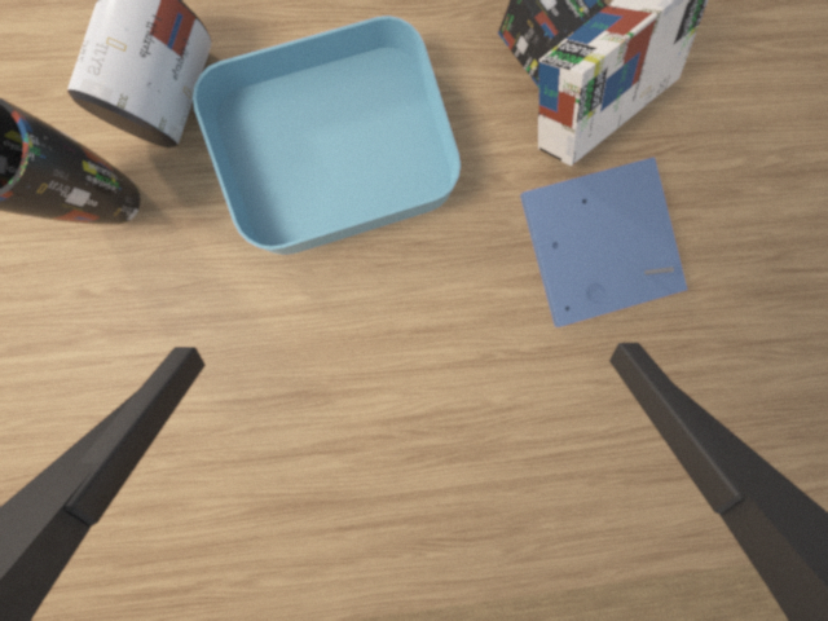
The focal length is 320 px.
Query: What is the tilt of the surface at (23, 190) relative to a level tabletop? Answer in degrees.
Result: 89
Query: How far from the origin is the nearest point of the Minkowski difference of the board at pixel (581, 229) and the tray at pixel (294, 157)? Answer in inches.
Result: 2.9
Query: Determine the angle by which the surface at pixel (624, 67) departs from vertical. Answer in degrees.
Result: 35
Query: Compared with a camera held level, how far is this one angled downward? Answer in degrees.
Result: 87
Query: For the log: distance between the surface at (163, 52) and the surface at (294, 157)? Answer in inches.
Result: 4.7
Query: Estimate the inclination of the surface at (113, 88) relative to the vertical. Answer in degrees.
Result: 68
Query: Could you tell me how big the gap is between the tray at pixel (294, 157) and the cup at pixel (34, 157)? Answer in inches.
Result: 3.3
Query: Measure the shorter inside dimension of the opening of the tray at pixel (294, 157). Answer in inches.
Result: 6.7
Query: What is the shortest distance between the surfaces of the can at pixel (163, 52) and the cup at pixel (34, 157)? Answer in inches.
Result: 1.1
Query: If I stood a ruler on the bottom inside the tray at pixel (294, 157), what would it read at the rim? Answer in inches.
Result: 1.3
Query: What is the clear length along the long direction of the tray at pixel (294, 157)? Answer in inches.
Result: 8.4
